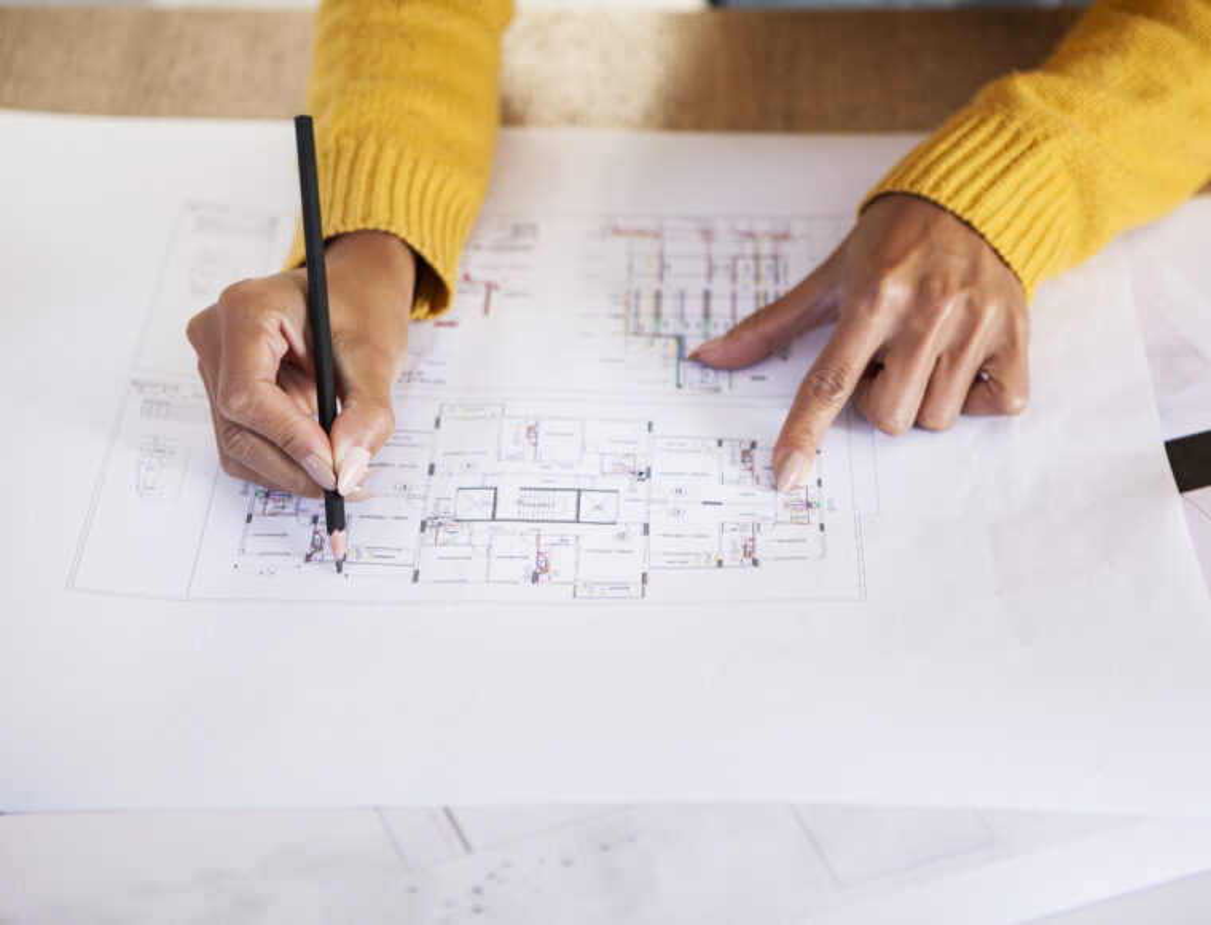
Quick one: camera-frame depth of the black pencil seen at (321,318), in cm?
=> about 53 centimetres
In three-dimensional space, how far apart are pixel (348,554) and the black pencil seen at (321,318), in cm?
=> about 9 centimetres
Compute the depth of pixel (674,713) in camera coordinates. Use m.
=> about 0.51 metres
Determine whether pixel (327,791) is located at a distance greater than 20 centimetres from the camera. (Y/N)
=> Y
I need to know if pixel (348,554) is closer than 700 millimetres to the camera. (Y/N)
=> Y
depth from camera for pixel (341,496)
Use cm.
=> about 54 centimetres
